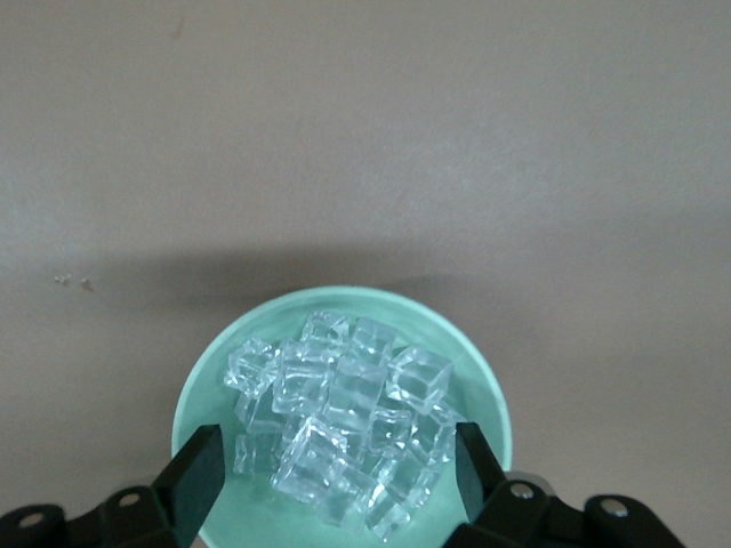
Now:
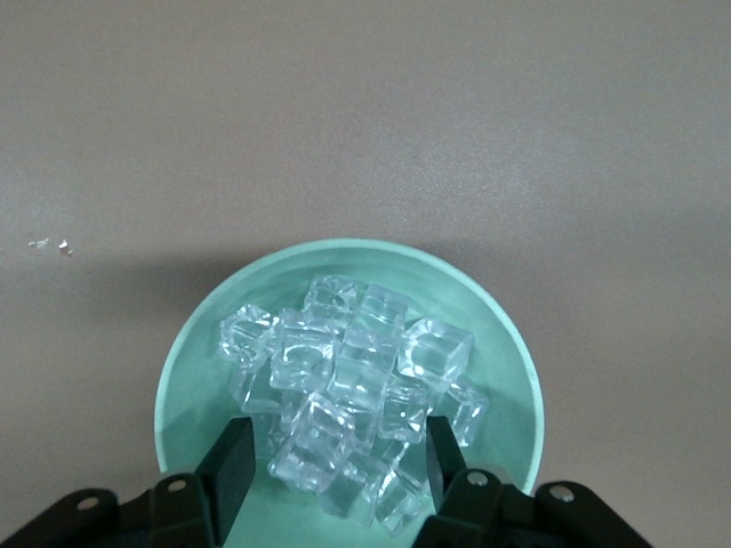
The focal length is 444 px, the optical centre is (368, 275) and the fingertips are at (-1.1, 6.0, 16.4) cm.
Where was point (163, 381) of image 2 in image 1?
[180, 408]
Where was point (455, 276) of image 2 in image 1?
[434, 320]
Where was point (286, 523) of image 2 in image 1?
[287, 531]
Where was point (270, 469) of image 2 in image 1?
[272, 483]
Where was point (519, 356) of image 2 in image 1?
[489, 387]
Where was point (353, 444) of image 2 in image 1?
[346, 462]
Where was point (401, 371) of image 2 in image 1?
[389, 395]
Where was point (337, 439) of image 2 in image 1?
[330, 458]
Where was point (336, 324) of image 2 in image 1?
[330, 354]
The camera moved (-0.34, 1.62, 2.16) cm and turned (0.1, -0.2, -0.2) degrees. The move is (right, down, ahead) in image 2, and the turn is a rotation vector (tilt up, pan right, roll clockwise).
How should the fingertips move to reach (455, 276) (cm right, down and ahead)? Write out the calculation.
Same point in image 1: (434, 320)
Lens distortion: small
With the camera's turn undone = (434, 320) rotated by (-0.1, 0.2, 0.2) degrees = (435, 321)
Shift in y = 321 - 276 = 45 px
Pixels from centre = 321 - 275 = 46 px
Depth = (focal length × move down - pixels from centre × move ahead) / shift = (444 × 1.62 - 46 × 2.16) / 45 = (719.28 - 99.36) / 45 = 619.92 / 45 = 13.8 cm
Right of the camera = (x - centre x) × depth / focal length = (455 - 368) × 13.8 / 444 = 2.7 cm
Down from the camera = (y - centre y) × depth / focal length = (276 - 275) × 13.8 / 444 = 0.0 cm
Offset = (right, down, depth) - fingertips = (2.7, 0.0, 13.8) - (-1.1, 6.0, 16.4) = (3.8, -6.0, -2.6) cm
Would closing now pinch that exact spot? no
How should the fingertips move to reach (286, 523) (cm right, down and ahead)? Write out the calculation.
Same point in image 1: (287, 531)
Lens distortion: small
With the camera's turn undone = (287, 531) rotated by (-0.1, 0.2, 0.2) degrees = (288, 532)
Shift in y = 532 - 523 = 9 px, too small to triangulate
Depth by eye ≈ 17.9 cm
Right of the camera = (x - centre x) × depth / focal length = (286 - 368) × 17.9 / 444 = -3.3 cm
Down from the camera = (y - centre y) × depth / focal length = (523 - 275) × 17.9 / 444 = 10.0 cm
Offset = (right, down, depth) - fingertips = (-3.3, 10.0, 17.9) - (-1.1, 6.0, 16.4) = (-2.2, 4.0, 1.5) cm
Would closing now pinch that exact spot? no
